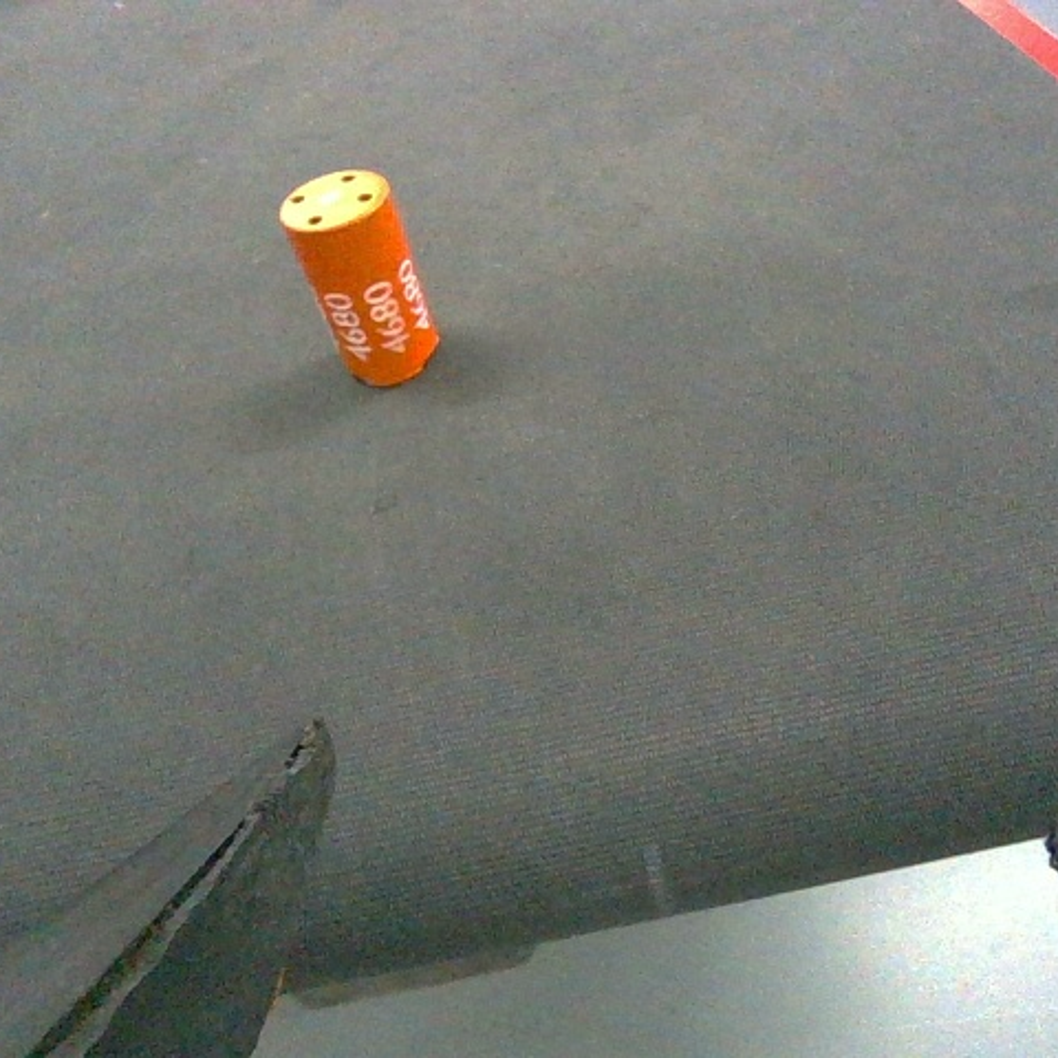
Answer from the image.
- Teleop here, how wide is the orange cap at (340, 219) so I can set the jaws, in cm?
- 4.1 cm
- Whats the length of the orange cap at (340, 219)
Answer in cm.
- 8.5 cm
